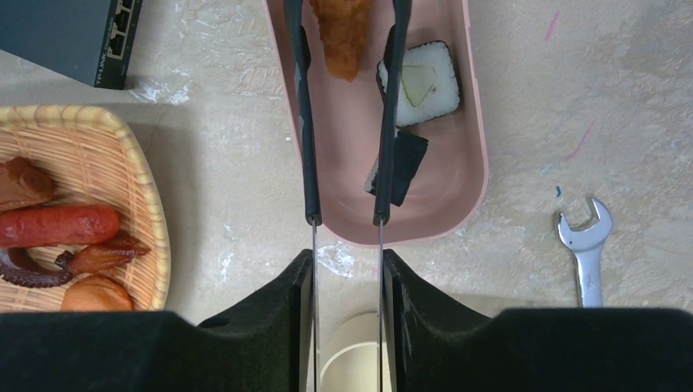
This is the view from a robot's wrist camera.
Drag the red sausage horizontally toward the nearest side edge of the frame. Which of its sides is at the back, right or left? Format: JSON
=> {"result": "right"}
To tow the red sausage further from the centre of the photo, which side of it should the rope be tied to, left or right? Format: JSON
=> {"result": "left"}
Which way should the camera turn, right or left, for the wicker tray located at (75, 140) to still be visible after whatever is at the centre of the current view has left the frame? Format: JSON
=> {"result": "left"}
